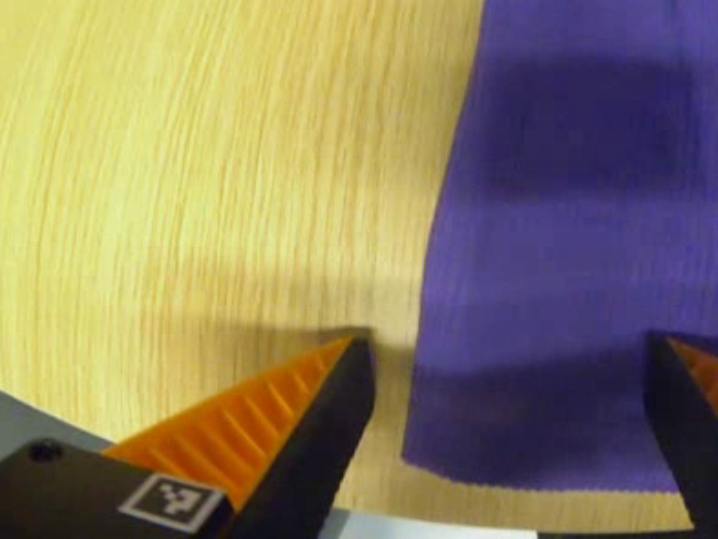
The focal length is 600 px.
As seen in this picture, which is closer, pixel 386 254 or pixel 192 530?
pixel 192 530

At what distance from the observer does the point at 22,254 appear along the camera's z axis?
20.6cm

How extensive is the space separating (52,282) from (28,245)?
0.02 m

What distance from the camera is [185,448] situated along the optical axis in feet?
0.36

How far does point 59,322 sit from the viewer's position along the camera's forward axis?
203 mm

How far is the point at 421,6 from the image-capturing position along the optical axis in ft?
0.50

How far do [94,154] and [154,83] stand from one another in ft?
0.12

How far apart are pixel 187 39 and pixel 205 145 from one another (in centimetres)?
4.2

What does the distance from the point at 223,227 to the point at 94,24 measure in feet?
0.34

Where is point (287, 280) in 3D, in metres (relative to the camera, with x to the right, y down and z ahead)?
(-0.021, 0.004, 0.173)

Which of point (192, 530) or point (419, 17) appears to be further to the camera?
point (419, 17)

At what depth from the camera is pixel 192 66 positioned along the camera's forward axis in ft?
0.58

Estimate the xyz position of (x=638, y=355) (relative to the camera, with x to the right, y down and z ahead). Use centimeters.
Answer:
(7.0, 2.9, 13.9)

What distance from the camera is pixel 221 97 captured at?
0.17 meters

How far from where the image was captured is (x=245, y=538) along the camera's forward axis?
87mm

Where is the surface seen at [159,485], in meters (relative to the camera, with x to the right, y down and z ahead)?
(-0.035, 0.043, 0.090)

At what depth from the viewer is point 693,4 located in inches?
4.93

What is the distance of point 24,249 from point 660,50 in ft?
0.77

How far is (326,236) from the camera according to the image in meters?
0.17

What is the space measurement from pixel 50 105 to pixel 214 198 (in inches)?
3.50
